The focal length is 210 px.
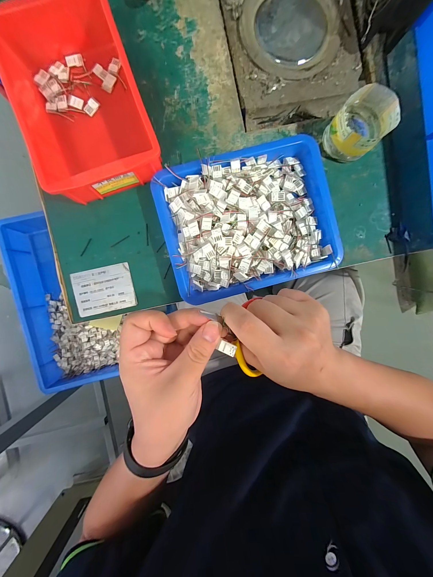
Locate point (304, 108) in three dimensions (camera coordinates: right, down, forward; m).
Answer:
(0.124, -0.253, 0.298)

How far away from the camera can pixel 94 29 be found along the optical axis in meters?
0.244

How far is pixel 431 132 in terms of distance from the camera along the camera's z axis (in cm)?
27.6

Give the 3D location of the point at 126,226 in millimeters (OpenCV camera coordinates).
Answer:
(-122, -84, 289)

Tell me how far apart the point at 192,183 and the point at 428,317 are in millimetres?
1368

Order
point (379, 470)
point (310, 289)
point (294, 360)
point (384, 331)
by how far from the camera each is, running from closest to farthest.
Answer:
point (294, 360)
point (379, 470)
point (310, 289)
point (384, 331)

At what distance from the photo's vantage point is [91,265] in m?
0.287

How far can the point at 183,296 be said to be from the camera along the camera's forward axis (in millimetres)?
269

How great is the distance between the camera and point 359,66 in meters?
0.286

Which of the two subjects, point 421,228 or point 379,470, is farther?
point 421,228

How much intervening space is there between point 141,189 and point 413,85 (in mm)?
391

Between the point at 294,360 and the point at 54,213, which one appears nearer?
the point at 294,360

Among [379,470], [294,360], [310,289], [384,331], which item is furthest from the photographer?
[384,331]

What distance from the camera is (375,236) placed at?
0.301 metres

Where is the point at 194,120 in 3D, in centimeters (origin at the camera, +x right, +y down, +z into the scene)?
(-2.9, -22.4, 28.2)

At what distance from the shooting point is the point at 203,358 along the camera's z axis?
0.179 meters

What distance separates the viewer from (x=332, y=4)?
27.5 cm

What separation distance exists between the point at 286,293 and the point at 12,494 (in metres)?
1.514

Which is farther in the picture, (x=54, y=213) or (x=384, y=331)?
(x=384, y=331)

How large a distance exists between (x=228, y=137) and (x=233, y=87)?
65 millimetres

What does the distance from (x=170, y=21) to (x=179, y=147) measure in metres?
0.154

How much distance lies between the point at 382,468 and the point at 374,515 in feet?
0.235

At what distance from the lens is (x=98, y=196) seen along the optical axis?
10.64 inches
